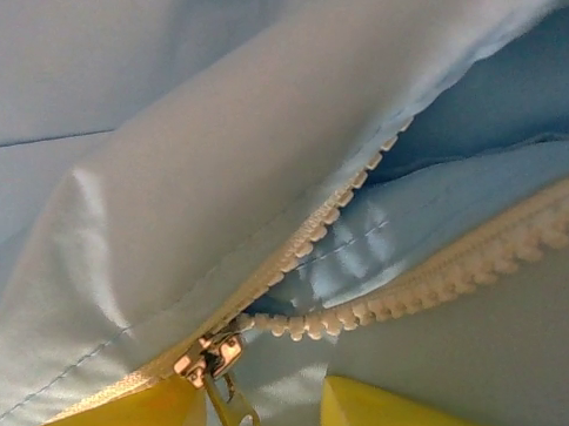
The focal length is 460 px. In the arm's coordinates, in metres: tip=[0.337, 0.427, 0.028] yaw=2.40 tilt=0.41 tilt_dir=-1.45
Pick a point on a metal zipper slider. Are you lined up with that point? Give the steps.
Metal zipper slider: at (207, 358)
Where the gripper would land: (265, 397)
Offset right in the picture ~ -0.009 m
Offset up in the picture ~ 0.010 m
Picture right, in the arm's axes = (cos(yaw), sin(yaw)) = (cos(2.40), sin(2.40)) = (-0.737, 0.675)
Picture up, in the arm's axes = (-sin(yaw), cos(yaw)) = (-0.675, -0.737)
Move = offset right * picture right + offset up * picture up = -0.009 * (-0.737, 0.675) + 0.010 * (-0.675, -0.737) = (0.000, -0.013) m
New position = tip + move = (0.337, 0.427) + (0.000, -0.013) = (0.337, 0.414) m
Length of the move = sqrt(0.000**2 + (-0.013)**2) = 0.013 m
Lined up (within 0.02 m)? 0.013 < 0.02, so yes
